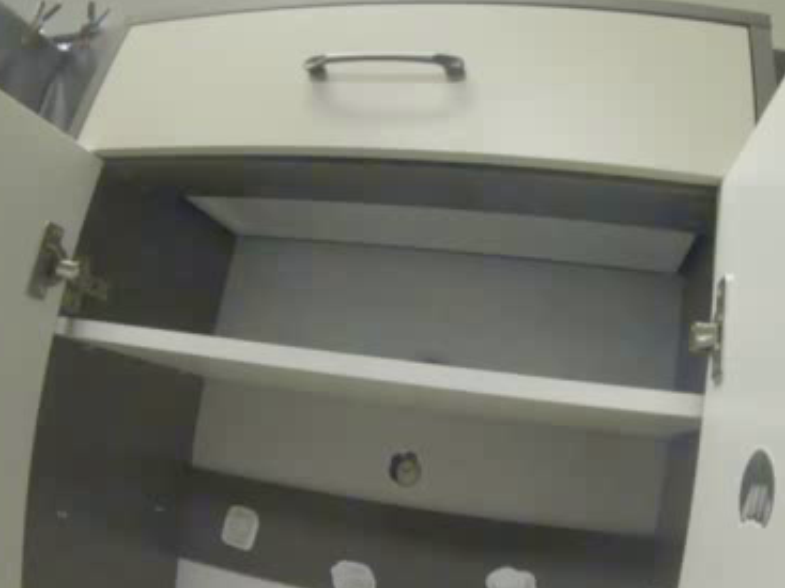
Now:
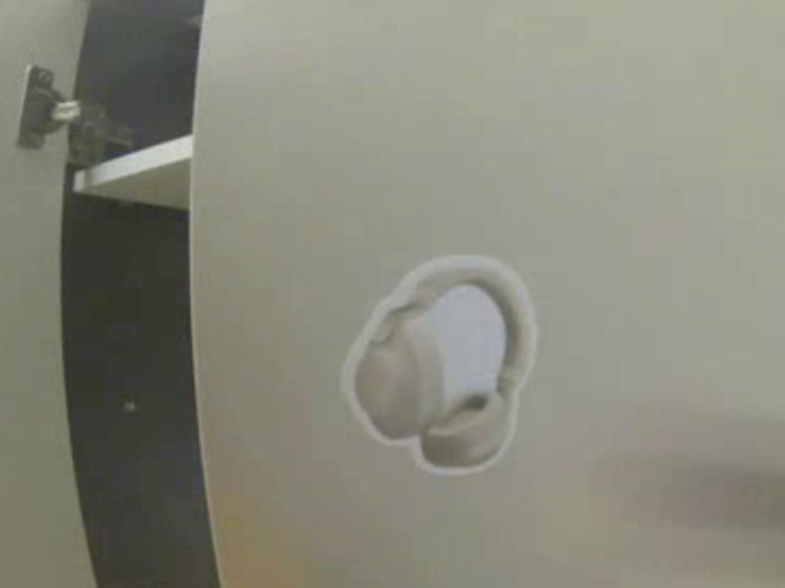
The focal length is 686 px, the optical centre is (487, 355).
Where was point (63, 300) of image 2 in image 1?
[36, 425]
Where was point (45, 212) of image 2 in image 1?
[38, 352]
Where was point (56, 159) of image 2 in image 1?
[53, 308]
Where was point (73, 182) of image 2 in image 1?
[59, 327]
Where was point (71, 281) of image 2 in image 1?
[44, 410]
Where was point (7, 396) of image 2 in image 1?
out of view
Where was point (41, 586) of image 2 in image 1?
out of view
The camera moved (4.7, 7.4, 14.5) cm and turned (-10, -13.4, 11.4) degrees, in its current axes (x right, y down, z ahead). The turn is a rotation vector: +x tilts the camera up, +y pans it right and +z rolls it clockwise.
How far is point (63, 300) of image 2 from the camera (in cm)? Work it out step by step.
In image 1: (36, 425)
Lens distortion: too large to triangulate
Estimated depth ≈ 37.7 cm
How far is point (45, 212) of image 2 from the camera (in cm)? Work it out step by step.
In image 1: (38, 352)
Lens distortion: too large to triangulate
Estimated depth ≈ 35.8 cm
